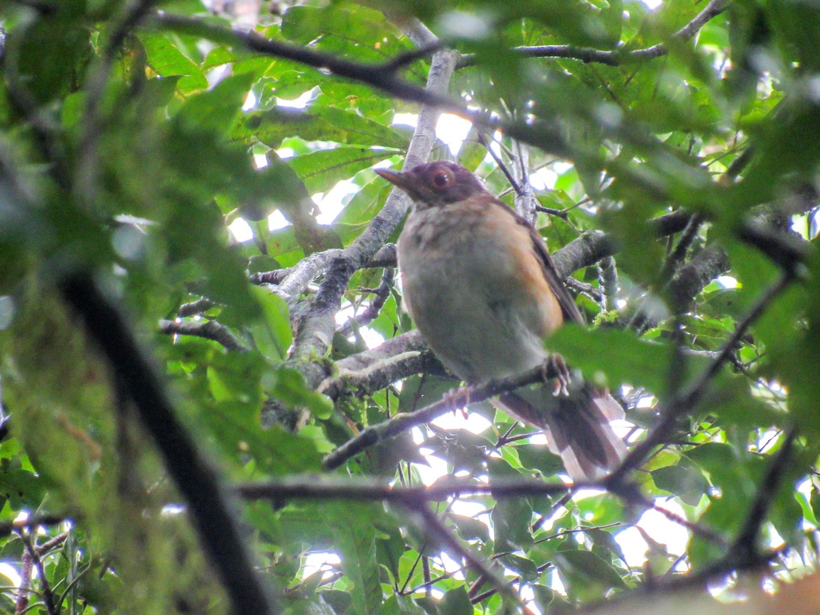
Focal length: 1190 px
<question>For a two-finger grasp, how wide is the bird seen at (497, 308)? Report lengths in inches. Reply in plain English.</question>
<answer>I'd put it at 3.4 in.</answer>
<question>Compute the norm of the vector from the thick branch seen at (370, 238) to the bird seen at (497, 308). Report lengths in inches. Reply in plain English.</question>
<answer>Roughly 3.7 in in a straight line.</answer>
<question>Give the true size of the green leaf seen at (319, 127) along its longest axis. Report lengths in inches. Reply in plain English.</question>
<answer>Best guess, 3.8 in.</answer>
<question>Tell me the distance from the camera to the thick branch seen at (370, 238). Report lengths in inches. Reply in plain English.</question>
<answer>Depth: 25.8 in.</answer>
